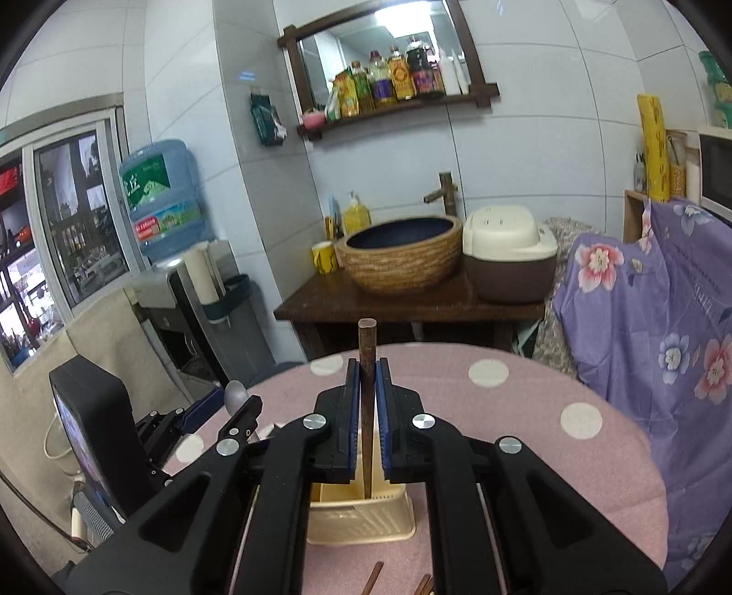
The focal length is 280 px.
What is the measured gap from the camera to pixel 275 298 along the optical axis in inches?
36.50

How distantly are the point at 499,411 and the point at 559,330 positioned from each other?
34.4 centimetres

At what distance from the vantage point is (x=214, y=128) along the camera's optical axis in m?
0.682

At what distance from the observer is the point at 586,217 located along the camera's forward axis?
78.7 centimetres

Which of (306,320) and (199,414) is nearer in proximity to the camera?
(199,414)

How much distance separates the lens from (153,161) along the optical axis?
58.8 cm

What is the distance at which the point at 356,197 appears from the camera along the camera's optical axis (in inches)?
41.09

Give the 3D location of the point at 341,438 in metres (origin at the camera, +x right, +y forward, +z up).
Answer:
(-0.007, 0.072, -0.040)

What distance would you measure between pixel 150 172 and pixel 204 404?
2.621 ft

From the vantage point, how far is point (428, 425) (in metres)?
0.074

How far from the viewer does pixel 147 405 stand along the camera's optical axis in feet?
2.566

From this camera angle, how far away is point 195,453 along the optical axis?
1.232 ft

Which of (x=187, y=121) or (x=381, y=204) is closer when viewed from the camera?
(x=187, y=121)

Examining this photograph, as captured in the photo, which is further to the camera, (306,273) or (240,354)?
(306,273)

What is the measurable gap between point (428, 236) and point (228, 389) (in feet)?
2.710

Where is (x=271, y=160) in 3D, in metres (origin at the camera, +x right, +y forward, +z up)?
(-0.330, 0.848, 0.463)

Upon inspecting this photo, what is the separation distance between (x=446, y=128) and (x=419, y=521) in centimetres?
105.5
